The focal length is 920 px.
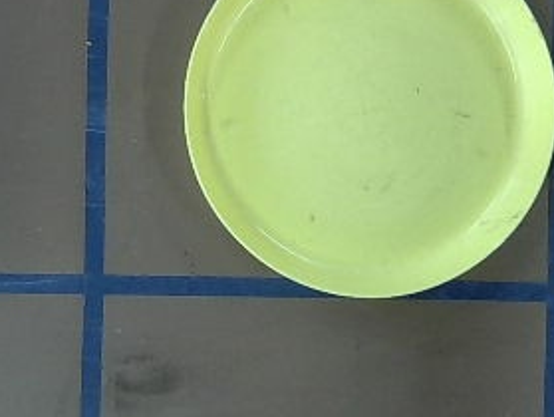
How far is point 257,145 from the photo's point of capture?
45.8 centimetres

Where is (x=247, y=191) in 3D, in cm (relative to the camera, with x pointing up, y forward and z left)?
(0.8, 45.7, 1.5)

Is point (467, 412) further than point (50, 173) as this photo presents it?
Yes

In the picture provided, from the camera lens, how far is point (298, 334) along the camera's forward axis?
1.534ft

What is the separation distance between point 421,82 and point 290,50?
6.8 centimetres

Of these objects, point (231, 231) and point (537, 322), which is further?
point (537, 322)

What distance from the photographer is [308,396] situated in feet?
1.54

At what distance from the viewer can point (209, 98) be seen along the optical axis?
1.483ft

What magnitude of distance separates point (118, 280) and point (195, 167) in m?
0.07

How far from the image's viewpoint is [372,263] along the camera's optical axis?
46.2cm

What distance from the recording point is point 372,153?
0.47m

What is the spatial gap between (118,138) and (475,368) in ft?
0.71

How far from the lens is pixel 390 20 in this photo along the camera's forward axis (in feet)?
1.52

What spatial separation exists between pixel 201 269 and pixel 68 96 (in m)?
0.11

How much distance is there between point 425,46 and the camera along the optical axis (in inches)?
18.41

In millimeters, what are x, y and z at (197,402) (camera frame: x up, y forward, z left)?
(-97, 462, 40)

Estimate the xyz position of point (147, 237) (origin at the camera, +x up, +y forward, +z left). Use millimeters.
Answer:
(-14, 455, 64)

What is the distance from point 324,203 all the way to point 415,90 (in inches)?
2.89

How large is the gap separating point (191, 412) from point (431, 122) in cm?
19.0

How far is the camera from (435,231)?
469 millimetres
